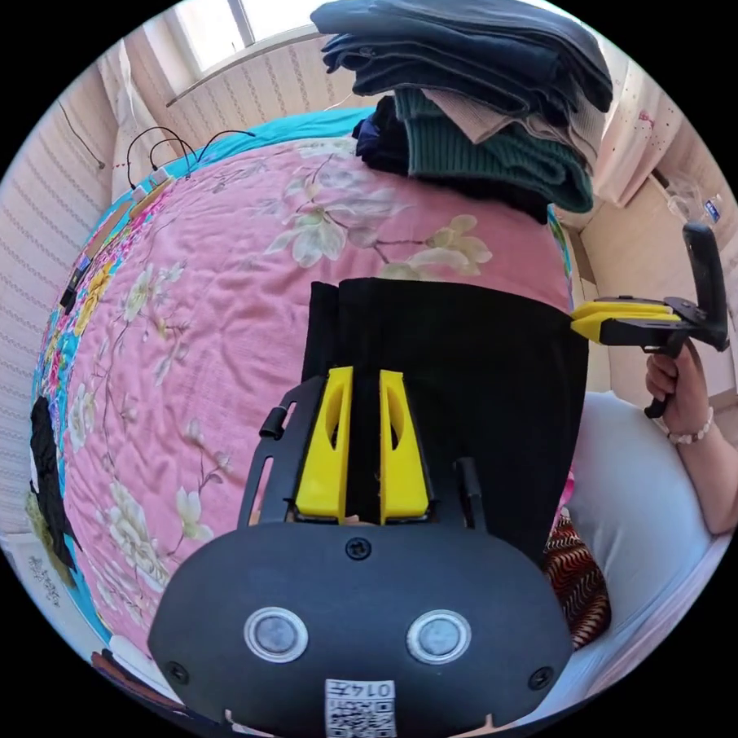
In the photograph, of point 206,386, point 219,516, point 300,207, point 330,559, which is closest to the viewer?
point 330,559

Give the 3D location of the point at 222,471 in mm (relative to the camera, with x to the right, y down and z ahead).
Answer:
(-134, 93, 173)

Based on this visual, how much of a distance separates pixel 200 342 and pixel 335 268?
16.9 centimetres

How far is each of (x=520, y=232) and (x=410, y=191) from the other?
146 millimetres

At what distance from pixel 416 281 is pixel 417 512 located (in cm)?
18.9

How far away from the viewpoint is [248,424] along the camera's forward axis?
18.0cm

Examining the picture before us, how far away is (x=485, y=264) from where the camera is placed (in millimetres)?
201

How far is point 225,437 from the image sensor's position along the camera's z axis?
0.588 ft

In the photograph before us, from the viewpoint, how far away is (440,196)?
0.233 meters

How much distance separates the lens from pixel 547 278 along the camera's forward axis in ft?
0.643

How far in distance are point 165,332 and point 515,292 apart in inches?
16.31

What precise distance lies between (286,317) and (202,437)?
0.144m

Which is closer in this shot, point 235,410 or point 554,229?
point 235,410

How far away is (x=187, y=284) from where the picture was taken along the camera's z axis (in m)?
0.245

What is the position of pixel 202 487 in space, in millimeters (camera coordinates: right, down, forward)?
(-162, 115, 170)

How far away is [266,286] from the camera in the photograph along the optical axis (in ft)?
0.719

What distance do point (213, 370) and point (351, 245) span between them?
7.62 inches

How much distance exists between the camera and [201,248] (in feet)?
0.864

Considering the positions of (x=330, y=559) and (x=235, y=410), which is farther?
(x=235, y=410)

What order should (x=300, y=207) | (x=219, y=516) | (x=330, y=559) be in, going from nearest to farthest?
(x=330, y=559) < (x=219, y=516) < (x=300, y=207)

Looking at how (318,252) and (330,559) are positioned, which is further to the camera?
(318,252)

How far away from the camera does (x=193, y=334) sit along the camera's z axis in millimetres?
219

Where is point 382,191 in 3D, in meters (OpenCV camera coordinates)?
(0.017, -0.229, 0.245)
